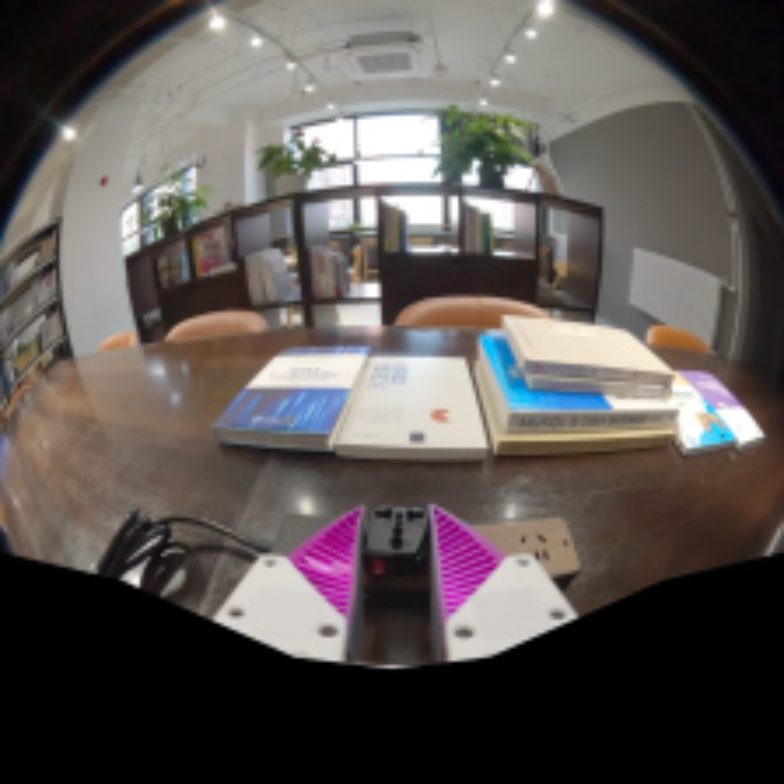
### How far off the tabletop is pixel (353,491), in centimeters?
0.0

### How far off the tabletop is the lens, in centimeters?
21.7

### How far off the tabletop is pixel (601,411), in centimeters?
4.8

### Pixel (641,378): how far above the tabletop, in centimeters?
7.6

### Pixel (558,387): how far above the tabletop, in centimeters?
5.7

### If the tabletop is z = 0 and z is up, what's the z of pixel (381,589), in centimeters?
2.9

